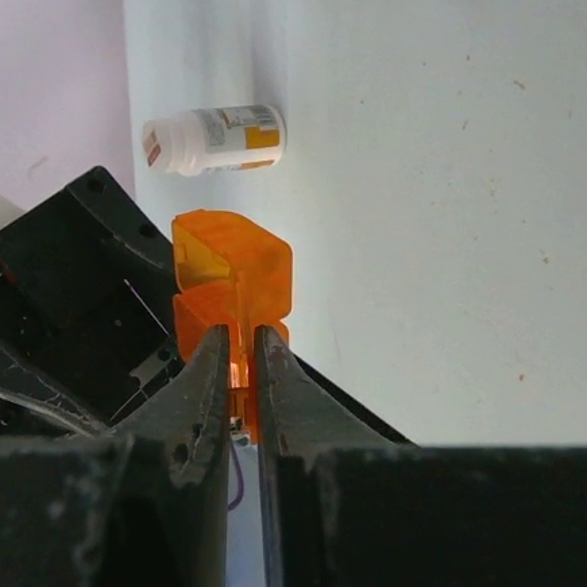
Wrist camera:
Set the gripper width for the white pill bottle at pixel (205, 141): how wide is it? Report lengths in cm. around 4.6 cm
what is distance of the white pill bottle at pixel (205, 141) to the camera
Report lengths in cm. around 42.7 cm
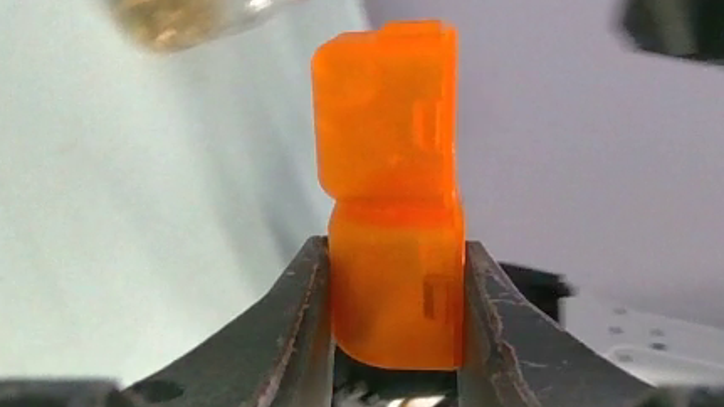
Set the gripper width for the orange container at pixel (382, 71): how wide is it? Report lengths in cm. around 2.0 cm
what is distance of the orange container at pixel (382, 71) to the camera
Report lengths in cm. around 11.4 cm
